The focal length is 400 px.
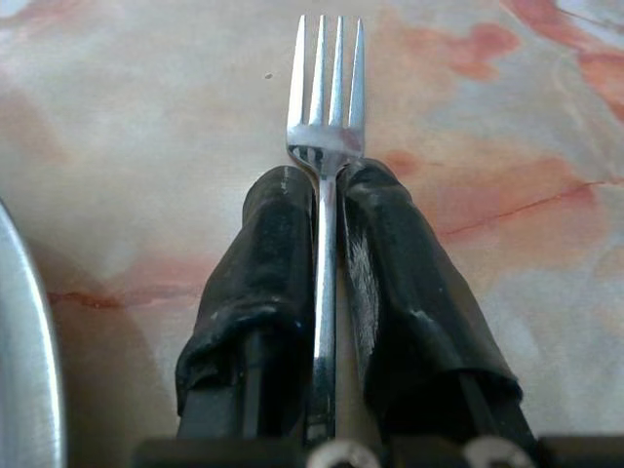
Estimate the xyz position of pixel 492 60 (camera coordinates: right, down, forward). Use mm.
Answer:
(71, -65, 147)

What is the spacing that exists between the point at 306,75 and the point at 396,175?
5.4cm

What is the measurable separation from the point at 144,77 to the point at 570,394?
146 mm

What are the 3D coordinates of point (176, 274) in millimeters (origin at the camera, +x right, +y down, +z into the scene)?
(-31, 10, 91)

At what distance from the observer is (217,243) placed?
9.6cm

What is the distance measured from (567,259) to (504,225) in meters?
0.018

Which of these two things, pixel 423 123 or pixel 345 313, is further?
pixel 423 123

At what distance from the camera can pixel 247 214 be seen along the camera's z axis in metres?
0.100

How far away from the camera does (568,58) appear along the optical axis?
151 millimetres

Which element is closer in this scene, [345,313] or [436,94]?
[345,313]

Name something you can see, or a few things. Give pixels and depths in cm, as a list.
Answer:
- fork [327, 138]: 12.5 cm

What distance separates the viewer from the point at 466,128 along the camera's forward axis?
0.127 meters

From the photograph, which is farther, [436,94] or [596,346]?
[436,94]

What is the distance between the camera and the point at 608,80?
14.3cm

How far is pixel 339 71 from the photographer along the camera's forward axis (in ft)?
0.464

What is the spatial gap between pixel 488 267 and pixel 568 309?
21 mm

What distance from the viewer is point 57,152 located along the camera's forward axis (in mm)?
108

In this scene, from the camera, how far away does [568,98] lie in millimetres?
138
